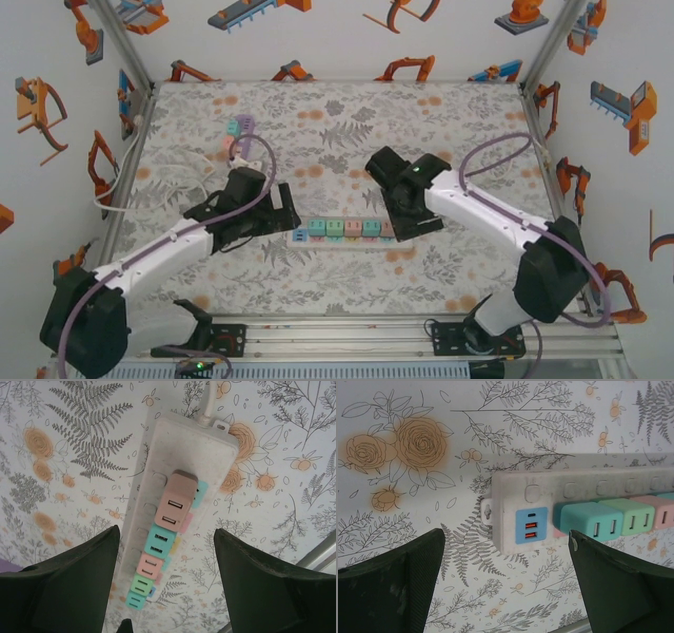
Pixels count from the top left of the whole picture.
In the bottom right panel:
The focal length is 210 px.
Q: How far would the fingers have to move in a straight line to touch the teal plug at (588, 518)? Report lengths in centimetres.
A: The straight-line distance between the gripper tips and the teal plug at (588, 518) is 6.7 centimetres.
